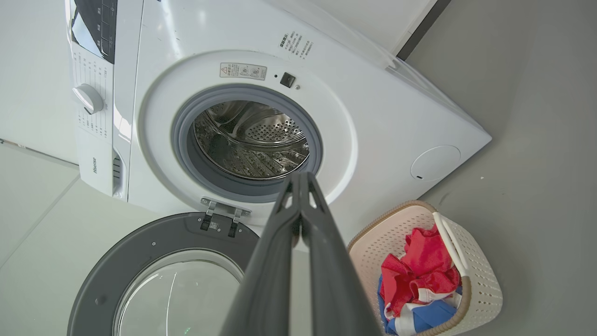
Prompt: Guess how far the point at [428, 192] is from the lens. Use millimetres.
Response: Roughly 627 millimetres

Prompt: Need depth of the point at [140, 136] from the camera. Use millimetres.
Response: Roughly 479 millimetres

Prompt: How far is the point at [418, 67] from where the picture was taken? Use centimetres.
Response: Roughly 85.4 centimetres

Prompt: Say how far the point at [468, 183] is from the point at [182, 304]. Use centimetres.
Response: Roughly 74.1 centimetres

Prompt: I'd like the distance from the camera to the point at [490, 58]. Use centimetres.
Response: Roughly 59.3 centimetres

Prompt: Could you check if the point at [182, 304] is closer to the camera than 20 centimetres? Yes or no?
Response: No

